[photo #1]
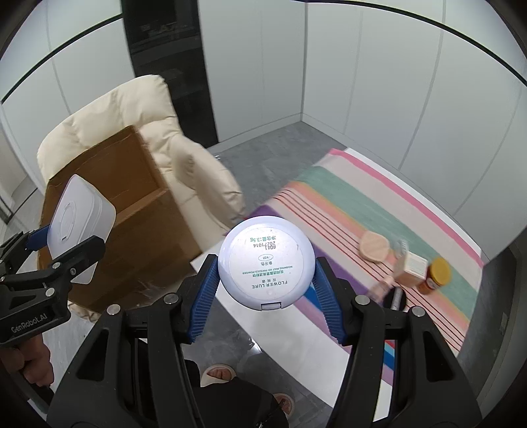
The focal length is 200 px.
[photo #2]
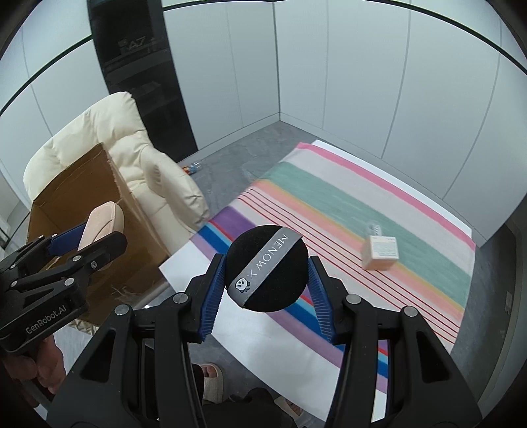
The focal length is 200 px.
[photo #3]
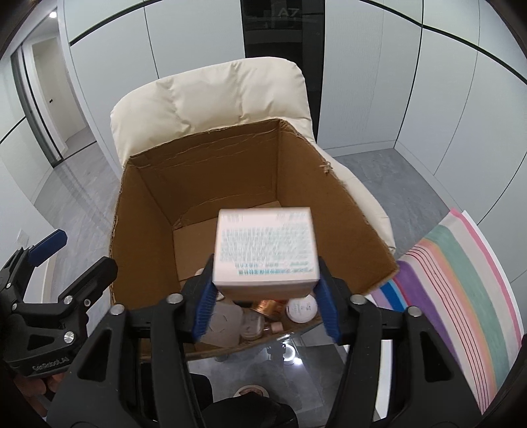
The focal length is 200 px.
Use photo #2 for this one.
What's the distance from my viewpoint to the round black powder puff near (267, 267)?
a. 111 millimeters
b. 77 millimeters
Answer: a.
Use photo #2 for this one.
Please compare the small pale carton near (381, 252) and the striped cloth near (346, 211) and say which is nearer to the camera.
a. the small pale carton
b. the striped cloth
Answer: a.
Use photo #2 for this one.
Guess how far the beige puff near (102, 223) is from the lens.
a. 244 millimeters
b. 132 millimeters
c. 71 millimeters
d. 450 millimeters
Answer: b.
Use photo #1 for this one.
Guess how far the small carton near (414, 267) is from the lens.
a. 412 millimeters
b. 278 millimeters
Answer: b.
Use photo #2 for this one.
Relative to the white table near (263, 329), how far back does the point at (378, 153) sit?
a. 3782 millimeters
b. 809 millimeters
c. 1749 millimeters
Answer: b.
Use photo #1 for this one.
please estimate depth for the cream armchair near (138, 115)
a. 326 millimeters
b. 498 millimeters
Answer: b.
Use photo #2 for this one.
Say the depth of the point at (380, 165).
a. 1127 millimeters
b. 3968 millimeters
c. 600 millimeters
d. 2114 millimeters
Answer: a.
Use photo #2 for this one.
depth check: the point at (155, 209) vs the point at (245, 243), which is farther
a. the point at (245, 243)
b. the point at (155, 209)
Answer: b.
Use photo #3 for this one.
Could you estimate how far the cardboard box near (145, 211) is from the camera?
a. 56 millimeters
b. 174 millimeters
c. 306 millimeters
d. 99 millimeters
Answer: c.
